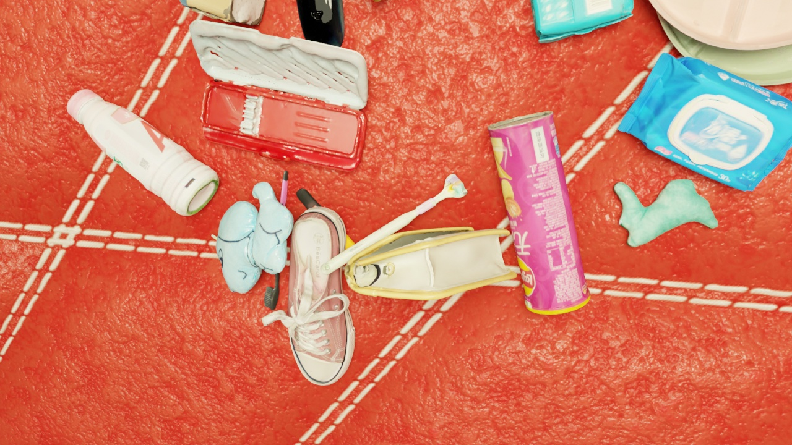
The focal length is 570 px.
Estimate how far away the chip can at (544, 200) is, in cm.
61.7
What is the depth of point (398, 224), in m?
0.627
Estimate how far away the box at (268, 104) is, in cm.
64.2
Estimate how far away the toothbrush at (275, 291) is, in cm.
72.0
